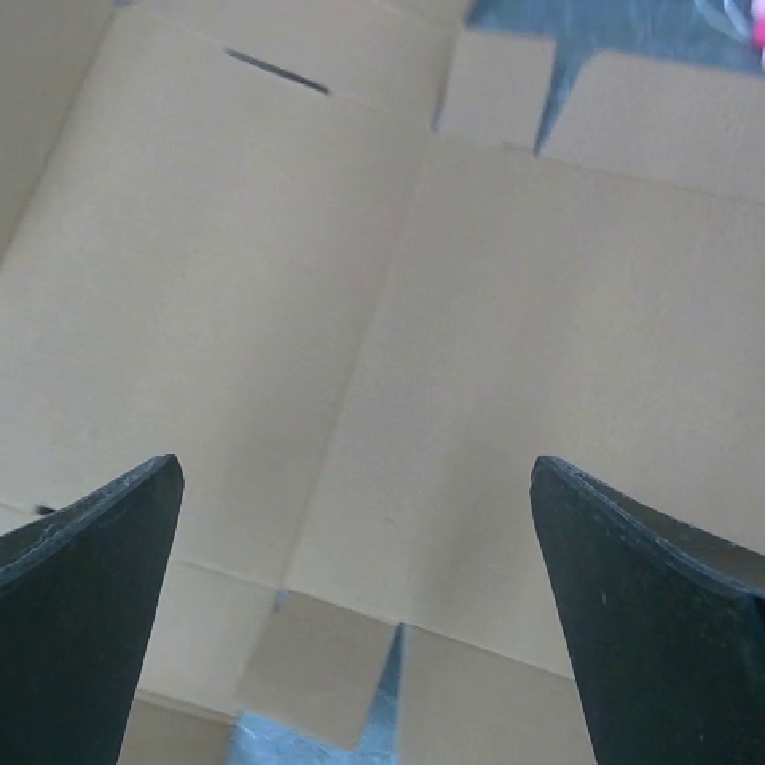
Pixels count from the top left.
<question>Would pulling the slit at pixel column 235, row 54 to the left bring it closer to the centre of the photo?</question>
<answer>No</answer>
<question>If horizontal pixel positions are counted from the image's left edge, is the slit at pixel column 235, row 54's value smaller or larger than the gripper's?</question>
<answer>Smaller</answer>
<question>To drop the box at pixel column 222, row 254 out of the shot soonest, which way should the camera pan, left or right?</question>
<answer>Right</answer>
